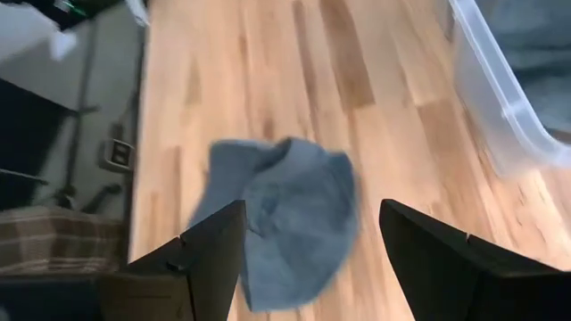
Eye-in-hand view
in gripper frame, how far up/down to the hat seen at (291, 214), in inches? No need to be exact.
Go 5 in down.

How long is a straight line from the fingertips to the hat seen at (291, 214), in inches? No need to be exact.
10 in away.

